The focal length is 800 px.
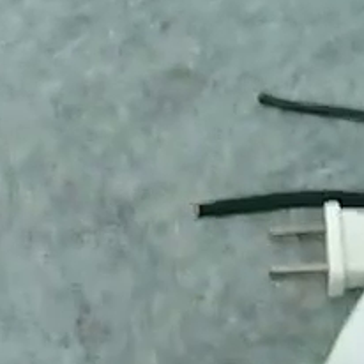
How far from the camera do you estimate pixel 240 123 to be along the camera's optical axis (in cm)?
23.7

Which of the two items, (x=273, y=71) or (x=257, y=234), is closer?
(x=257, y=234)

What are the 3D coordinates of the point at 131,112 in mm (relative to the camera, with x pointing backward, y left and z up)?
(-243, 15, 21)

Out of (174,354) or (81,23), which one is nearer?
(174,354)

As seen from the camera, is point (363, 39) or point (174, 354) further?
point (363, 39)

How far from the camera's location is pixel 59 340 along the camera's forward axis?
20.6 cm

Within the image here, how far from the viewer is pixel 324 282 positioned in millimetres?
208

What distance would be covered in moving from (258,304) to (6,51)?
12.0cm

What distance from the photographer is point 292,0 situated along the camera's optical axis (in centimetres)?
25.8

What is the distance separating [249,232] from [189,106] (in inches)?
1.79

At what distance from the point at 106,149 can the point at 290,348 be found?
0.08m

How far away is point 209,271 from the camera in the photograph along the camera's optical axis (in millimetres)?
213

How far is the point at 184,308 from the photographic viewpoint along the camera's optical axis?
20.8 cm

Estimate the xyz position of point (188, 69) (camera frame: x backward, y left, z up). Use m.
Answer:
(-0.249, -0.001, 0.033)

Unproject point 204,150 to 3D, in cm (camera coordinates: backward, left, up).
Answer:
(-23.3, -0.6, 0.9)

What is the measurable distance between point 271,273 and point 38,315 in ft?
0.20

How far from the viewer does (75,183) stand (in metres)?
0.23

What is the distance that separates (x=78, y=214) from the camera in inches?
8.89

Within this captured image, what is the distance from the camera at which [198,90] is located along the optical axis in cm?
24.4

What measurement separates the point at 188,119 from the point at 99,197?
0.04 m

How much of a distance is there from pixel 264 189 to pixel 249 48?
49 mm
